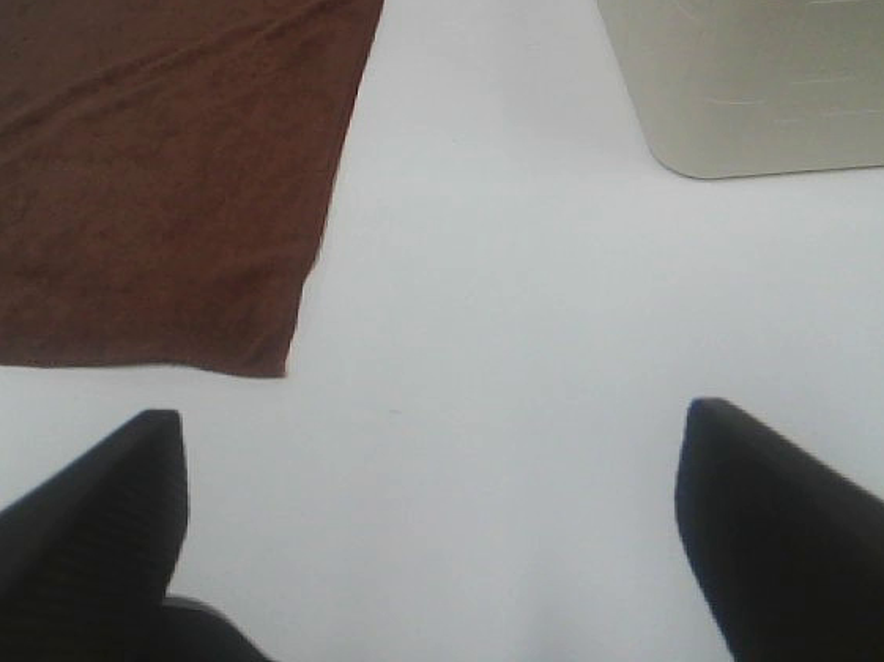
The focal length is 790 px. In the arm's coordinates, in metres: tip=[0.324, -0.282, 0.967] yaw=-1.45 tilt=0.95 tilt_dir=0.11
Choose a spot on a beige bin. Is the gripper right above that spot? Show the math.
Beige bin: at (758, 32)
Spot straight below the gripper: below the picture
Error right in the picture ≈ 0.160 m
Error up in the picture ≈ 0.248 m
Picture right, in the arm's axes = (cos(yaw), sin(yaw)) = (cos(-1.45), sin(-1.45)) = (0.121, -0.993)
Picture up, in the arm's axes = (-sin(yaw), cos(yaw)) = (0.993, 0.121)
Move = error right * picture right + error up * picture up = 0.160 * (0.121, -0.993) + 0.248 * (0.993, 0.121) = (0.266, -0.129) m
Target = tip + move = (0.324, -0.282) + (0.266, -0.129) = (0.590, -0.411) m
Length of the move = sqrt(0.266^2 + (-0.129)^2) = 0.296 m
Lined up (within 0.02 m)? 0.296 >= 0.02, so no
